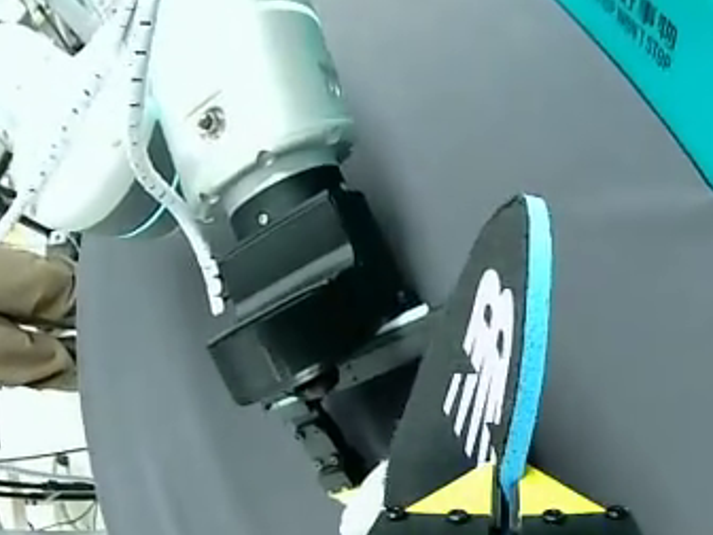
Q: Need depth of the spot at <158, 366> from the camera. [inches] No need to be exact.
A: 16 in.
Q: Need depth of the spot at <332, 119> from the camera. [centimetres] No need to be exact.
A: 20 cm.
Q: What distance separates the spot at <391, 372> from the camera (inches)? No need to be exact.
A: 11 in.
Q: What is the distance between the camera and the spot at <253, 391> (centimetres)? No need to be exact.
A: 15 cm.
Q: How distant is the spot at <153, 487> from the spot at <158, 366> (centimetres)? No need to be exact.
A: 11 cm.
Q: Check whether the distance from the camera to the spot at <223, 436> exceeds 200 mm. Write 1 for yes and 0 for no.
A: 1
